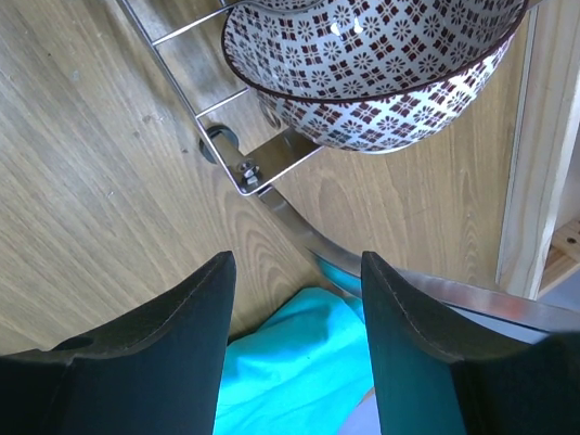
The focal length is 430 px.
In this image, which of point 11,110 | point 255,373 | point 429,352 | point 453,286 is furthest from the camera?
point 255,373

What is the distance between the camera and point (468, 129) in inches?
14.71

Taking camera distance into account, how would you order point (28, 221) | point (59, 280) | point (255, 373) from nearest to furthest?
point (28, 221), point (59, 280), point (255, 373)

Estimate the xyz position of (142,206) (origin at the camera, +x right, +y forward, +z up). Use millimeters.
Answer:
(-91, 269, 7)

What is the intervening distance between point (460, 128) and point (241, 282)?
0.231 m

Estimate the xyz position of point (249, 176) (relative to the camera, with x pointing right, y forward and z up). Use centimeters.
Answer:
(-1.8, 19.8, 1.9)

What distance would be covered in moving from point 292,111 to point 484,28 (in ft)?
0.264

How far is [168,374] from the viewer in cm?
8.5

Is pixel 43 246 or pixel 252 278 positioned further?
pixel 252 278

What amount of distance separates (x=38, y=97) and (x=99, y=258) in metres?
0.106

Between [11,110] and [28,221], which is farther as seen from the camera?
[28,221]

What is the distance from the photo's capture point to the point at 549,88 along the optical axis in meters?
0.350

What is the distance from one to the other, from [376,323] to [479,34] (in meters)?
0.116

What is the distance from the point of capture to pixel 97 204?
25.5 centimetres

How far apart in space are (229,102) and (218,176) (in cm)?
5.0

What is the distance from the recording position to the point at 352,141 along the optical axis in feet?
0.467

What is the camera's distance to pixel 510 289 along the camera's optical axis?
21.33 inches

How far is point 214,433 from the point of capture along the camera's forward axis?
1.252 ft

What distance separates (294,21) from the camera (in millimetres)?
192

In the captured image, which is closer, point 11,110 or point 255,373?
point 11,110

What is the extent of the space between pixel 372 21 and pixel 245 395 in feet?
0.958

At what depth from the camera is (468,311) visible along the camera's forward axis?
0.413ft

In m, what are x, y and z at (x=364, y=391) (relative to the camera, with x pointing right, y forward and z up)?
(0.090, 0.511, -0.208)
